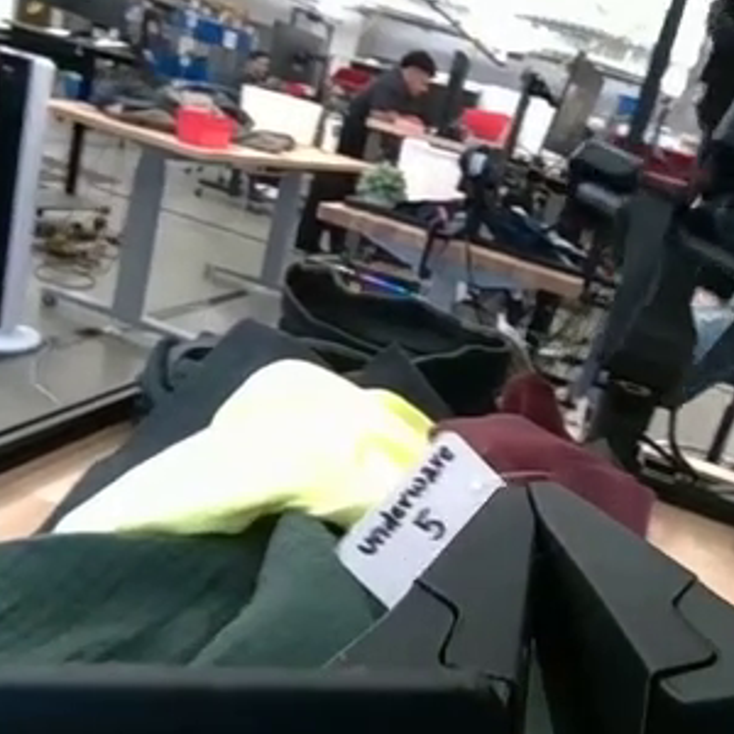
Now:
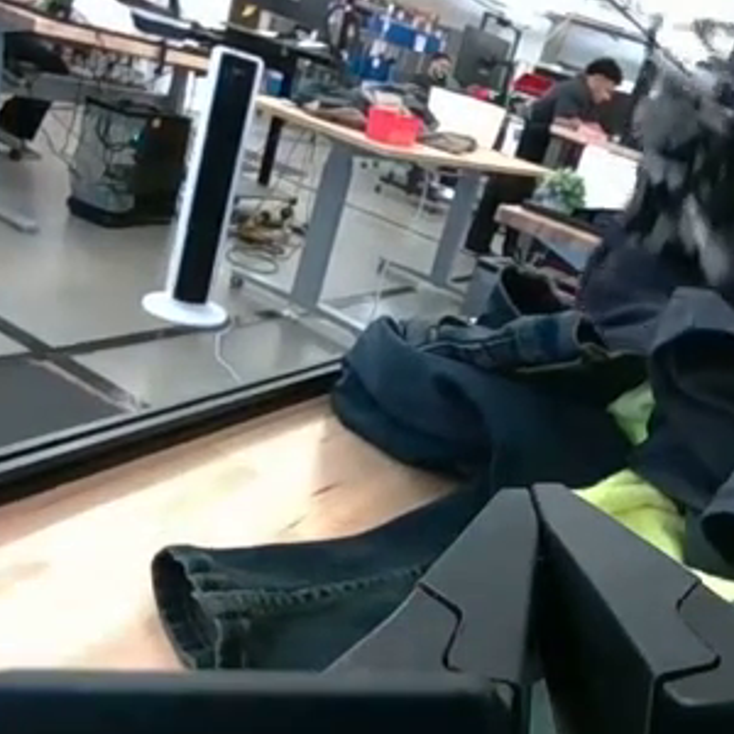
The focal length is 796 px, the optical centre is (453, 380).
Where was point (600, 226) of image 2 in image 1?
[424, 218]
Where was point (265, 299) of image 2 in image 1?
[83, 317]
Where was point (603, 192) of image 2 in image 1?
[424, 184]
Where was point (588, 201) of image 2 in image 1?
[410, 194]
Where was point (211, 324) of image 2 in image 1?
[22, 348]
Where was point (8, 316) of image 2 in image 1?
out of view
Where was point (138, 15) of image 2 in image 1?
out of view
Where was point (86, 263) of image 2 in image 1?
out of view
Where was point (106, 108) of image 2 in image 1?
out of view
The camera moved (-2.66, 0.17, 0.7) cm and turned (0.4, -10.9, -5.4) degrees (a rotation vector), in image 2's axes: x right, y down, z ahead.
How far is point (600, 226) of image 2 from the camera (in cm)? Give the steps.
Match in image 1: (424, 218)
Lens distortion: small
Without the rotation = (424, 218) rotated by (-0.4, 10.9, 5.4) degrees = (592, 227)
Shift in x = 592 − 600 = -8 px, too small to triangulate
Depth by eye ≈ 247.6 cm
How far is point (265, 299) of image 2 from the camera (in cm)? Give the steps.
Match in image 1: (83, 317)
Lens distortion: small
Without the rotation = (83, 317) rotated by (-0.4, 10.9, 5.4) degrees = (261, 301)
Shift in x = 261 − 265 = -4 px, too small to triangulate
Depth by eye ≈ 352.7 cm
